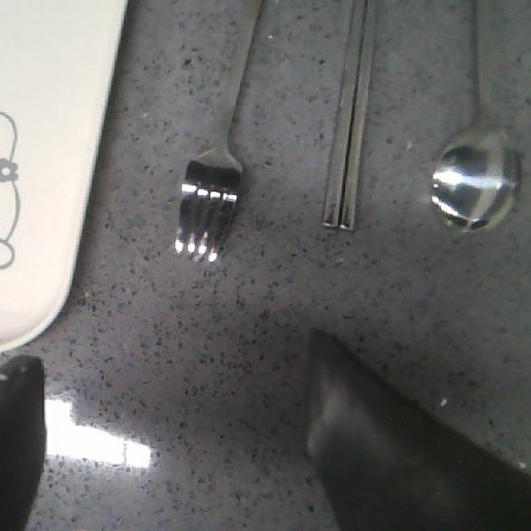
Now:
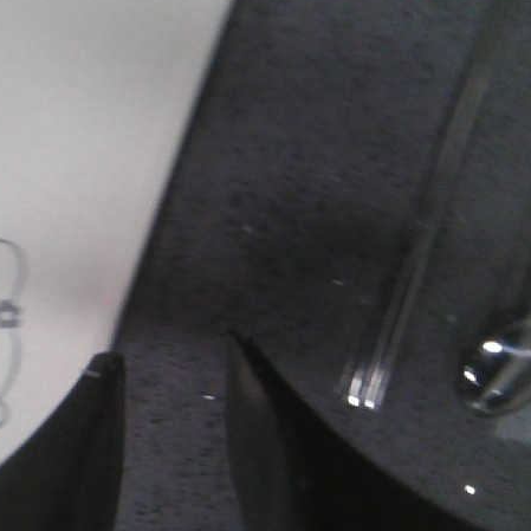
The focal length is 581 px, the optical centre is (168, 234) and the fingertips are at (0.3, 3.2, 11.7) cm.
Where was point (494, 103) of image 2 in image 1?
out of view
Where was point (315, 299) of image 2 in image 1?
[274, 139]
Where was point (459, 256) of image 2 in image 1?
[401, 88]
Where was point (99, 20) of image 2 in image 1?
out of view
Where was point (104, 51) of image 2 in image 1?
out of view
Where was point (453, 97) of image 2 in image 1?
out of view
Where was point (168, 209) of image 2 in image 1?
[132, 77]
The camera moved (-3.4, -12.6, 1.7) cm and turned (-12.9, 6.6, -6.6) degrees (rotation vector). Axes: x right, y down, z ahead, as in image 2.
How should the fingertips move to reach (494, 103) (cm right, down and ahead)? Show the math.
Same point in image 1: out of view, so can't triangulate
Depth ≈ 24.5 cm
Right of the camera = (x - centre x) * depth / focal length = (494 - 168) * 24.5 / 581 = 13.7 cm
Down from the camera = (y - centre y) * depth / focal length = (103 - 234) * 24.5 / 581 = -5.5 cm
From the fingertips = (right, down, depth) - fingertips = (13.7, -5.5, 24.5) - (0.3, 3.2, 11.7) = (13.4, -8.7, 12.8) cm
Would the fingertips close on that exact spot? no
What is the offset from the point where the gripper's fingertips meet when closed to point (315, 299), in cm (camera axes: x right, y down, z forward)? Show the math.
Same point in image 1: (274, 139)
Lens distortion: small
Without the rotation = (274, 139) rotated by (12.9, -6.6, 6.6) degrees = (229, 10)
Parallax in y = 10 - 299 = -289 px
Pixels from centre = 10 - 234 = -224 px
Depth = (focal length * move down - pixels from centre * move ahead) / parallax = (581 * (-12.6) - (-224) * 1.7) / (-289) = (-7320.6 - (-380.8)) / (-289) = -6939.8 / (-289) = 24.0 cm
Right of the camera = (x - centre x) * depth / focal length = (315 - 168) * 24.0 / 581 = 6.1 cm
Down from the camera = (y - centre y) * depth / focal length = (299 - 234) * 24.0 / 581 = 2.7 cm
From the fingertips = (right, down, depth) - fingertips = (6.1, 2.7, 24.0) - (0.3, 3.2, 11.7) = (5.8, -0.5, 12.3) cm
Would the fingertips close on that exact spot? no
